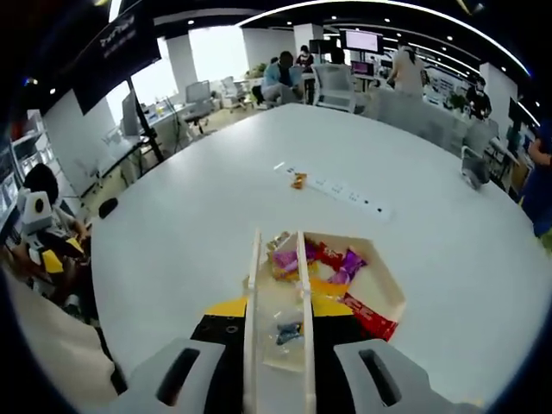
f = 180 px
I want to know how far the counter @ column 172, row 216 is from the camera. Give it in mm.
378 mm
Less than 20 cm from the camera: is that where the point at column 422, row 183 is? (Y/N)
N
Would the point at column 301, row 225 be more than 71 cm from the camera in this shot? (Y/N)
N
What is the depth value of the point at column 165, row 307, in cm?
23.0 cm
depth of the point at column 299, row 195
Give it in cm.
38.1 cm
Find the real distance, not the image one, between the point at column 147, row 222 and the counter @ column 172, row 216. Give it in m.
0.088 m
